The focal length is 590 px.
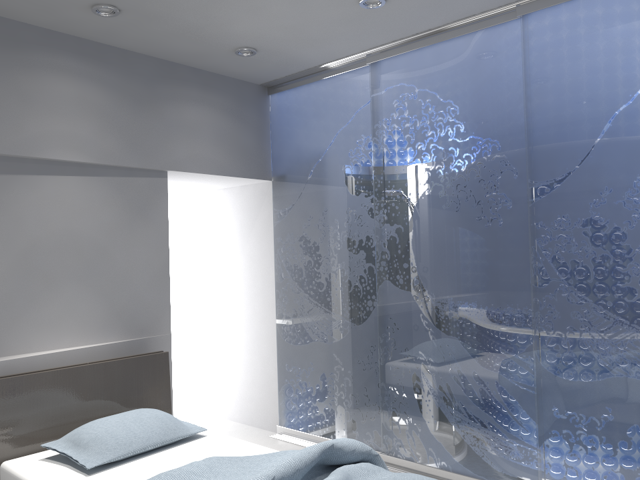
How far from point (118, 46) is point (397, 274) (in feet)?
7.49

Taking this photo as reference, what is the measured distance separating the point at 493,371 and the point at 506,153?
124 centimetres

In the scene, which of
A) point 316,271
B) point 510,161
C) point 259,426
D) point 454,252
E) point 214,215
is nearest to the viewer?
point 510,161

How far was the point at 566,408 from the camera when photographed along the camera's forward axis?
309 cm

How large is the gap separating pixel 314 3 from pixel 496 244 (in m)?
1.67

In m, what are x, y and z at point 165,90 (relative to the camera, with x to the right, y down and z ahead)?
(-1.04, -1.01, 4.00)

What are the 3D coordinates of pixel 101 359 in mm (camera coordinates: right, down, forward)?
(-1314, 716, 3566)

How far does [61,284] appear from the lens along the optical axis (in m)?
3.47

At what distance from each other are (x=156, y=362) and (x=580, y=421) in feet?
7.96

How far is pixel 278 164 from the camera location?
464cm

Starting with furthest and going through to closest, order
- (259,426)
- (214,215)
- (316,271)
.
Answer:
1. (214,215)
2. (259,426)
3. (316,271)

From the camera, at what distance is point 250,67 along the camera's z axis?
4.22 meters

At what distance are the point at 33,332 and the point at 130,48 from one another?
1.84 m

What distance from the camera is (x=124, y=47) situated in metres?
3.74

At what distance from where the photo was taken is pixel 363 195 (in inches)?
160

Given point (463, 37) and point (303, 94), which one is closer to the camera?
point (463, 37)

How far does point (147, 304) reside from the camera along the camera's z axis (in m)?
3.88

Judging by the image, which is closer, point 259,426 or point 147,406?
point 147,406

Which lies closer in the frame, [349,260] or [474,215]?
[474,215]

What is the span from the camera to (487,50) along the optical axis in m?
3.41

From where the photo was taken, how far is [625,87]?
2891mm

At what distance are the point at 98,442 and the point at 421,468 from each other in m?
1.96

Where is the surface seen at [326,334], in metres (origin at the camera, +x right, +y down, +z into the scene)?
(0.05, 0.68, 4.30)
